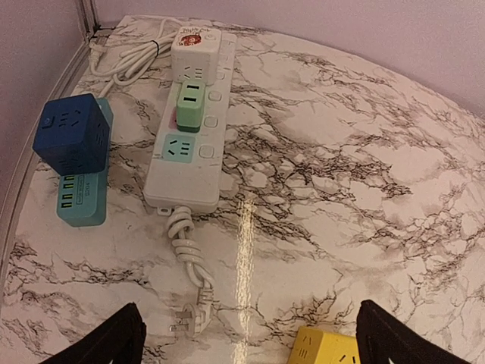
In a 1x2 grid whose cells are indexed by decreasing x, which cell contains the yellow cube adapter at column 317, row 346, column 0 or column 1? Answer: column 0
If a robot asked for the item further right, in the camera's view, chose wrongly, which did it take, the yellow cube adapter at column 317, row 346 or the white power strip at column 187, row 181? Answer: the white power strip
